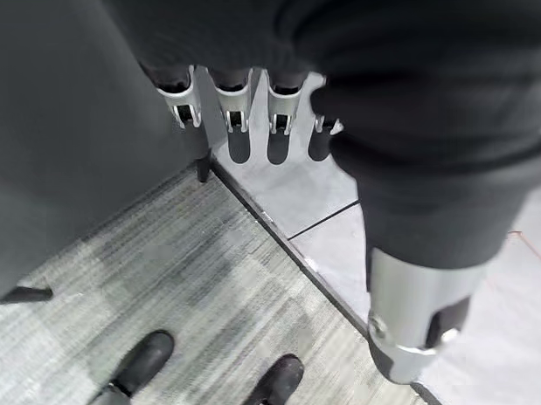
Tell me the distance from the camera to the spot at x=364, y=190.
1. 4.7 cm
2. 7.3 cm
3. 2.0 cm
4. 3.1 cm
2
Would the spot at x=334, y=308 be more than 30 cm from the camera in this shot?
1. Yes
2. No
1
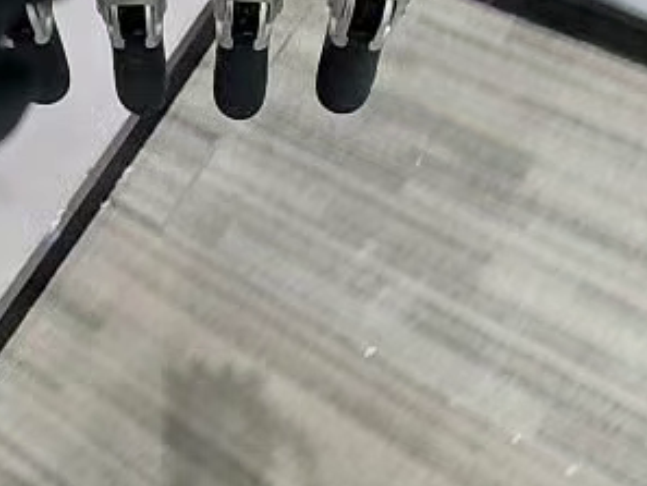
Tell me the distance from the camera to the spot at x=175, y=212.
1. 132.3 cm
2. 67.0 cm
2
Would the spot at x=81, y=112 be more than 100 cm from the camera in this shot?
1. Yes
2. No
2
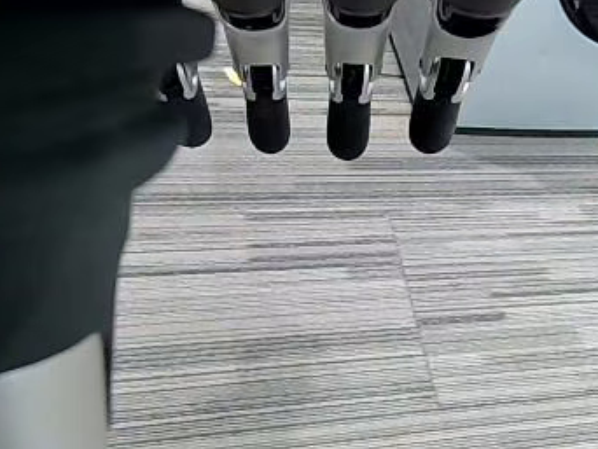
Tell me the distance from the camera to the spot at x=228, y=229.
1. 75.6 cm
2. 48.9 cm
1
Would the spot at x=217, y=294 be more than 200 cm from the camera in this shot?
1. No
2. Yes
1
